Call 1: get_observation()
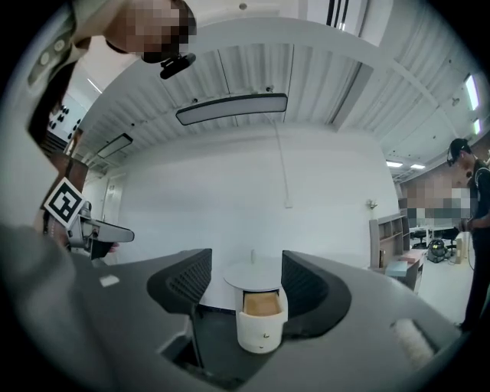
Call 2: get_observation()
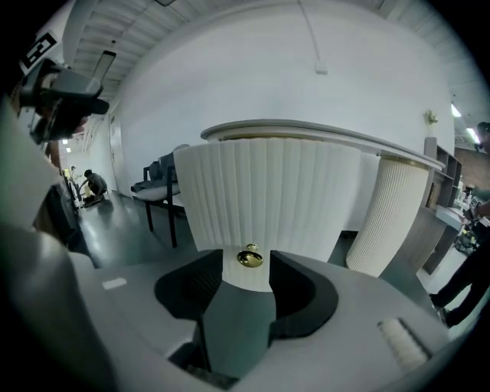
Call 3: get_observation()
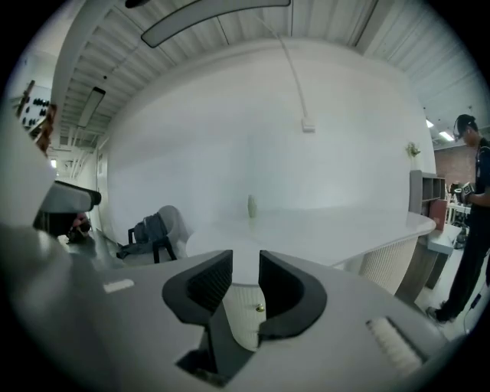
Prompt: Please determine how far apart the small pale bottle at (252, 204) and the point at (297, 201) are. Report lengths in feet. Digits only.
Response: 1.1

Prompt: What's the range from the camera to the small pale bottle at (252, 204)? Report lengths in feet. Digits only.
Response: 2.1

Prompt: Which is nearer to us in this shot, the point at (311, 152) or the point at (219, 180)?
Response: point at (311, 152)

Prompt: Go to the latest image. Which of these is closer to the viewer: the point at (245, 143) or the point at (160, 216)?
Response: point at (245, 143)

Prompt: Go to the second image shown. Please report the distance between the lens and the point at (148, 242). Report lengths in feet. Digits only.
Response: 2.6

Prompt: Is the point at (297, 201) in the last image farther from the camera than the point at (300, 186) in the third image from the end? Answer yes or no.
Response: no

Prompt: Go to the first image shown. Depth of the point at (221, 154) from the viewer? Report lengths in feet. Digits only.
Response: 5.0

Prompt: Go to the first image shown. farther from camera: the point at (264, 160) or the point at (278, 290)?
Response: point at (264, 160)

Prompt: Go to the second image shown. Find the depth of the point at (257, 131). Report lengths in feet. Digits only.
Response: 0.8

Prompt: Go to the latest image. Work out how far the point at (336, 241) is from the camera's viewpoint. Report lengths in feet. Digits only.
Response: 0.9

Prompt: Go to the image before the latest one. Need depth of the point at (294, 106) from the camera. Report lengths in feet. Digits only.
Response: 2.1

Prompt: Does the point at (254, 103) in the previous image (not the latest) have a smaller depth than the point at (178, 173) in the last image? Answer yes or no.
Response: yes

